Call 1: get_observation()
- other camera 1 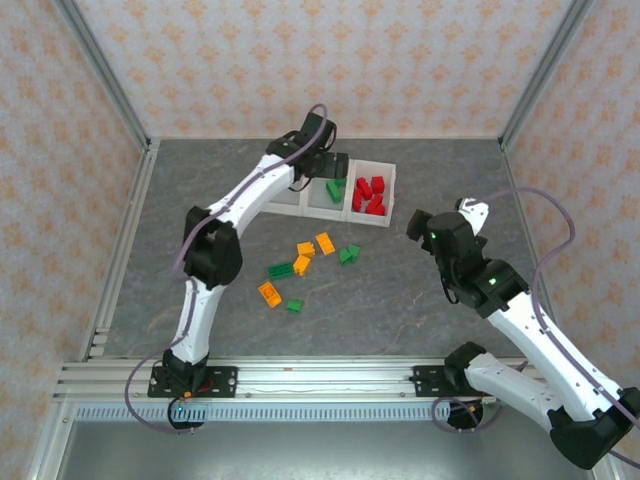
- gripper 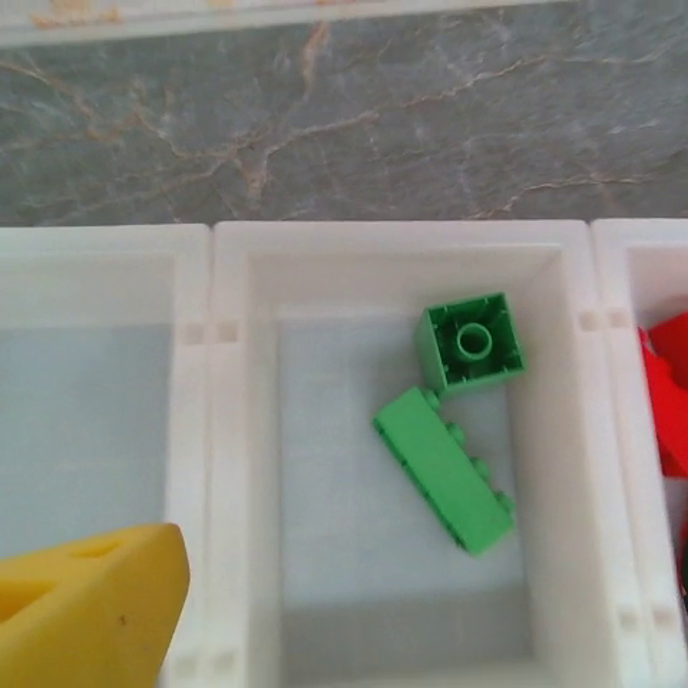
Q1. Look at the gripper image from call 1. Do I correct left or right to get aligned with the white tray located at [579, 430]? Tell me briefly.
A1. Easy: right.

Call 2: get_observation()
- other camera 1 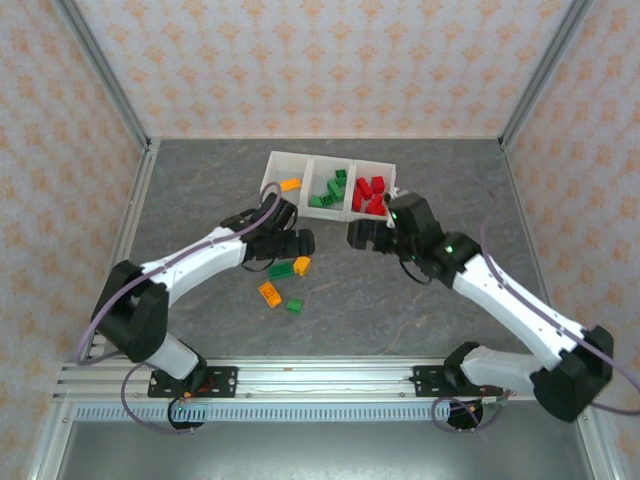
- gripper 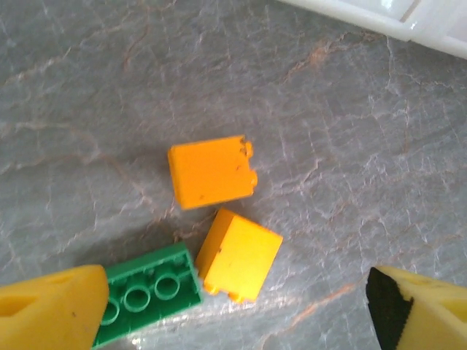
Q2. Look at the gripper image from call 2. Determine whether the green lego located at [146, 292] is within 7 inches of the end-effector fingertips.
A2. Yes.

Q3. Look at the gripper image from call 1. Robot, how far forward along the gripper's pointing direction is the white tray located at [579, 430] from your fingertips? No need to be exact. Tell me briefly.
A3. The white tray located at [579, 430]: 3 inches.

